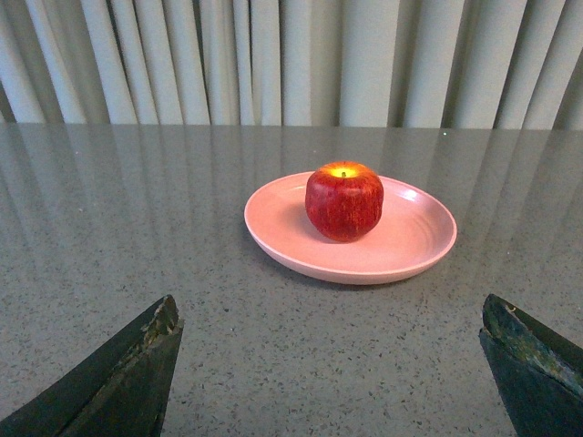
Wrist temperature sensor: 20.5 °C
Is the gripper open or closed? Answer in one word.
Open
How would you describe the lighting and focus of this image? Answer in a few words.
Evenly lit and in focus
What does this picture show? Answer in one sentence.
A red apple sits on a pink plate on a gray speckled table, with dark gripper fingers at the lower corners and pale curtains behind.
whats the distance to the plate seen at (415,239) from the gripper fingers
Answer in m. Leave out the unit.
0.265
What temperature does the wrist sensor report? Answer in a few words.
20.5 °C
